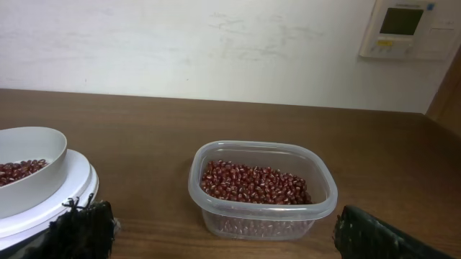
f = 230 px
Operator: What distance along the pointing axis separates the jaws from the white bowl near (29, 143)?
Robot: about 7.4 in
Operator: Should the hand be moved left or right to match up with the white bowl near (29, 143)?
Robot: left
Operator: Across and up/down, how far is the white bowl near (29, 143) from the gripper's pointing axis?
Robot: 10.0 in left / 2.7 in down
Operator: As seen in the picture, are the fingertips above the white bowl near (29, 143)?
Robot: no
